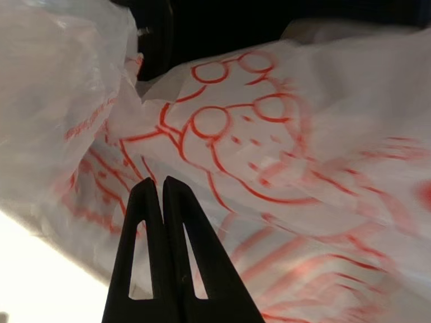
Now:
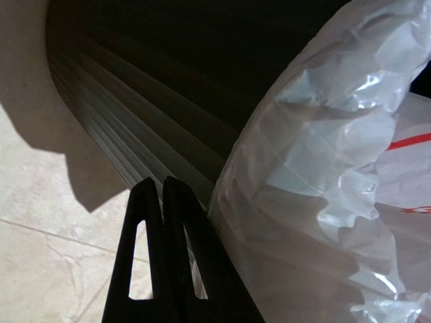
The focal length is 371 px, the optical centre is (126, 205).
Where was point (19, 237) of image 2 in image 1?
[53, 245]
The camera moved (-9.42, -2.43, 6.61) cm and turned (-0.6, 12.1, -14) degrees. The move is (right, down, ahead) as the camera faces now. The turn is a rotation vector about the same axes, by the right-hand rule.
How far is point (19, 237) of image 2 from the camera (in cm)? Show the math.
Same point in image 1: (53, 245)
Lens distortion: small
Corrected for the turn = (53, 245) rotated by (0.6, -12.1, 14) degrees = (-40, 214)
Shift in x = -40 − 19 = -59 px
Pixels from centre = -40 − 126 = -166 px
Depth = (focal length × move right − pixels from centre × move ahead) / shift = (371 × (-9.42) − (-166) × 6.61) / (-59) = (-3494.82 − (-1097.26)) / (-59) = -2397.56 / (-59) = 40.6 cm
